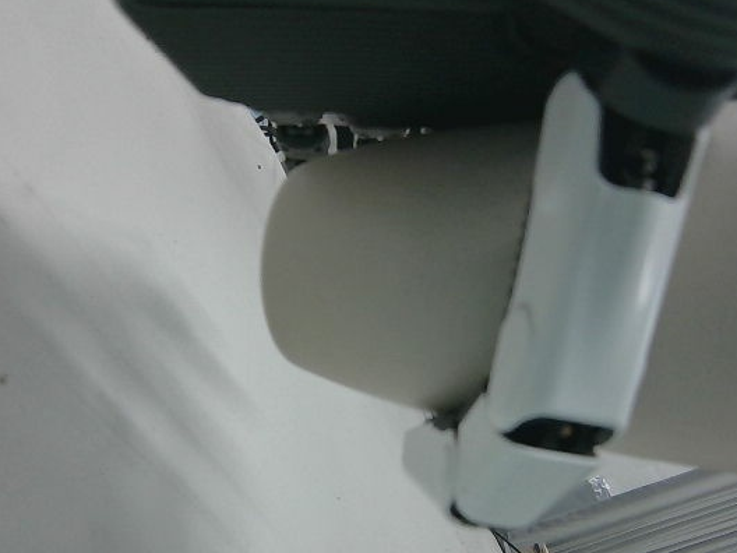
The distance from the camera to the tan cup located at [391, 282] is 0.109 m.
Seen from the camera, the surface at [42, 388] lies at a depth of 0.207 m.
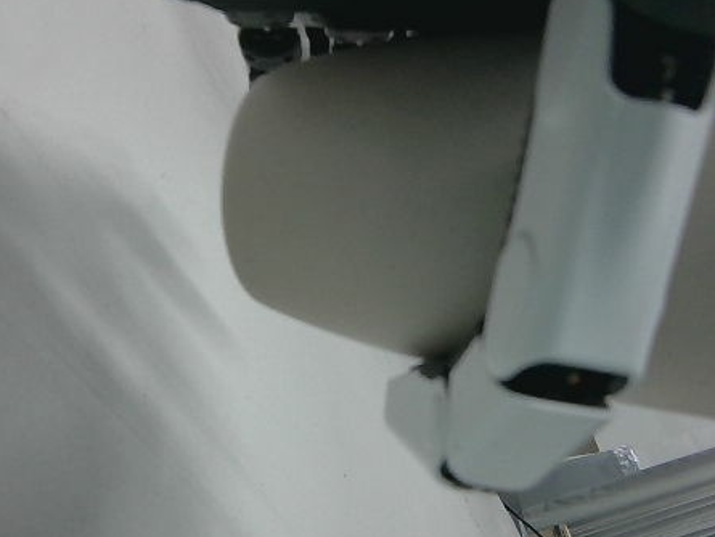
The distance from the camera to the beige cup located at [373, 208] is 0.111 m.
Seen from the camera, the surface at [363, 52] lies at a depth of 0.121 m.
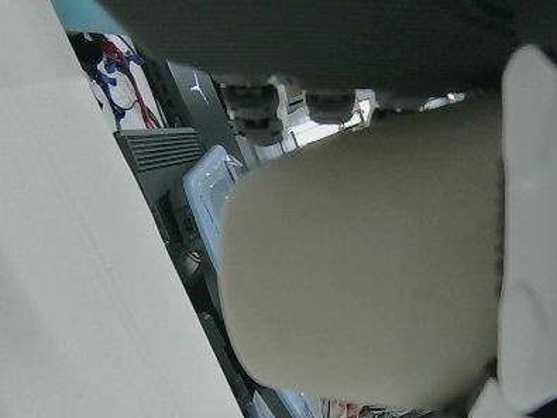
The distance from the camera to the cup located at [364, 281] is 0.107 m.
Seen from the camera, the surface at [19, 93] lies at a depth of 0.435 m.
